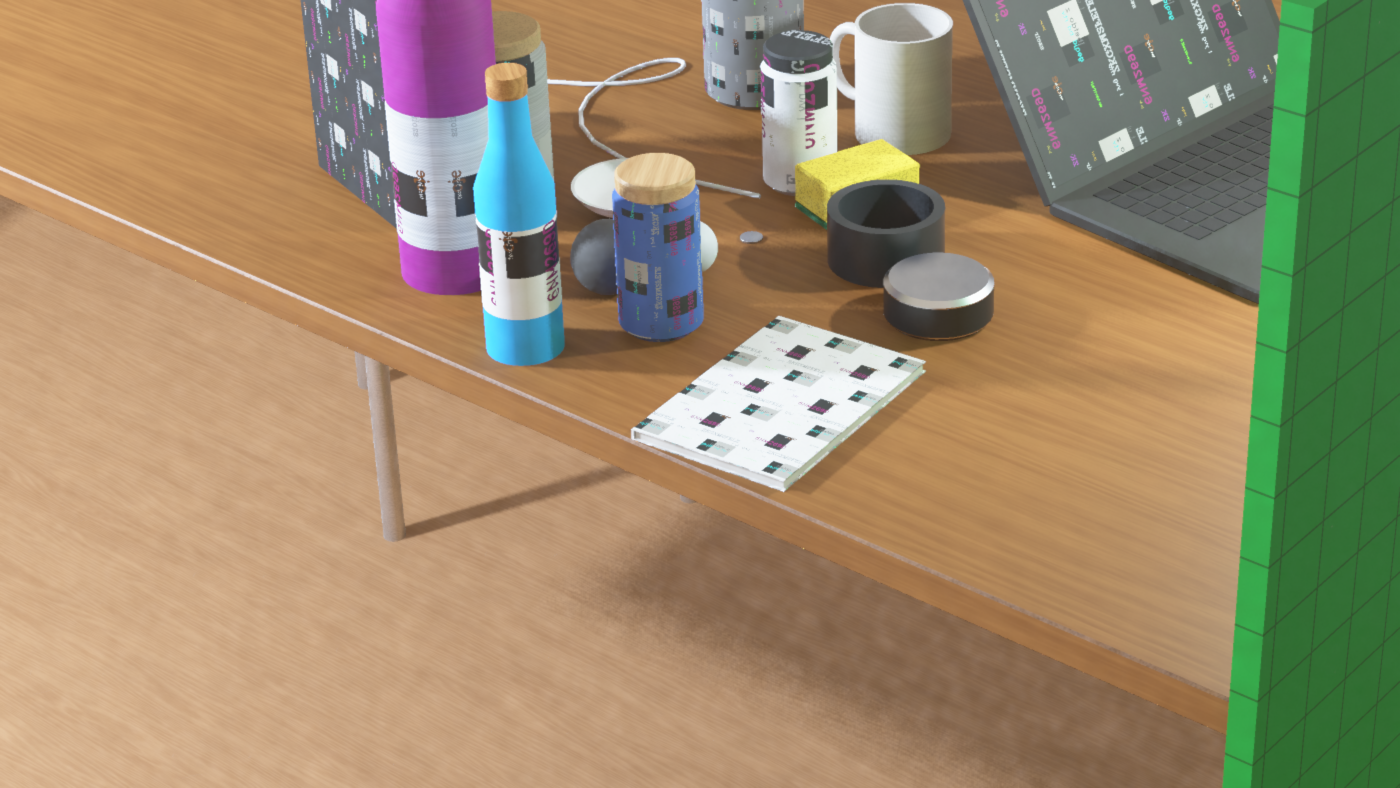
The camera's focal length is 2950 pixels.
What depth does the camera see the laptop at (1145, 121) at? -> 249 cm
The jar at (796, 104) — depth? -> 241 cm
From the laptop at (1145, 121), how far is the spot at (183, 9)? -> 95 cm
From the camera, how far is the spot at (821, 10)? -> 279 cm
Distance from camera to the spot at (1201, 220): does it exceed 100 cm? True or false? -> true
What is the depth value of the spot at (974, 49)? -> 270 cm
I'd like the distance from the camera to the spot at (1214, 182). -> 243 cm
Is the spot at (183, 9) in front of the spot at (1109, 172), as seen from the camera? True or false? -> false
